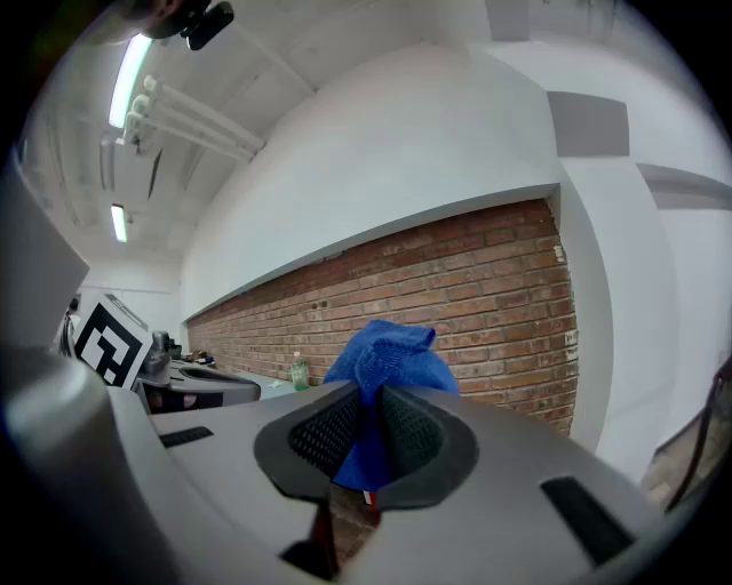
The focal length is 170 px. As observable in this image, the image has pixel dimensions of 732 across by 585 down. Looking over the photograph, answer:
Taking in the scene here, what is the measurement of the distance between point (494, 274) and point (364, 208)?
0.555 m

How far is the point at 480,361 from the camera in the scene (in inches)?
21.67

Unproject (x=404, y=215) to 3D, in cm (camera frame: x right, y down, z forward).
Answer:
(12.3, -27.1, 56.9)

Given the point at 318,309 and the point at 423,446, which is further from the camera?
the point at 318,309

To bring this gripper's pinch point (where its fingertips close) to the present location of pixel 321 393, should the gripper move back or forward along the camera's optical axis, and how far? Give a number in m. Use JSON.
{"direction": "back", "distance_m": 0.023}

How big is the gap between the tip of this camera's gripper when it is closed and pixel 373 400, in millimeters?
20

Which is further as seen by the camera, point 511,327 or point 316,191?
point 316,191

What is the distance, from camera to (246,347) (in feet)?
4.211

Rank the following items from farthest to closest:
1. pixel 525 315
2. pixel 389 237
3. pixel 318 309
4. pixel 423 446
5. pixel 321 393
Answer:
1. pixel 318 309
2. pixel 389 237
3. pixel 525 315
4. pixel 321 393
5. pixel 423 446

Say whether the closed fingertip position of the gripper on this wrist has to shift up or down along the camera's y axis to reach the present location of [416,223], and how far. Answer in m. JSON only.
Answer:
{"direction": "up", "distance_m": 0.314}

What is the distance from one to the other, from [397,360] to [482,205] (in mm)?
656

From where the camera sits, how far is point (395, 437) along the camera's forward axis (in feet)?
0.280

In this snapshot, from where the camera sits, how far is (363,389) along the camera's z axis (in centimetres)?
10.1

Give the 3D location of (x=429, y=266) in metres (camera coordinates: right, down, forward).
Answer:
(0.239, -0.102, 0.659)

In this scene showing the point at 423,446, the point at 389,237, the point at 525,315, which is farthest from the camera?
the point at 389,237

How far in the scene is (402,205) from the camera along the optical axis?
22.54 inches

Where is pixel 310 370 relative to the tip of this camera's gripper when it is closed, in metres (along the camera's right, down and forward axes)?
(-0.329, 0.397, 0.807)

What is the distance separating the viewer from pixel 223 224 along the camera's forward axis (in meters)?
1.402

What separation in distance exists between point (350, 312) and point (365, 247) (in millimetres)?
316

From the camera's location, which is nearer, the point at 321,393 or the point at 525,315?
the point at 321,393

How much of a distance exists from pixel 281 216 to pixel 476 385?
125.7 centimetres

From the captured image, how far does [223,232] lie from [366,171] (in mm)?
1614

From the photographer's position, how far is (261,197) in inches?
41.17

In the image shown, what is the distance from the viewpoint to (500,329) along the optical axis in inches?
20.78

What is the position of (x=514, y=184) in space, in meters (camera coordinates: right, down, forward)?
(0.465, -0.347, 0.403)

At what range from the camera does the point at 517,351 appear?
1.611 ft

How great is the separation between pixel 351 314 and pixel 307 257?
35.3 cm
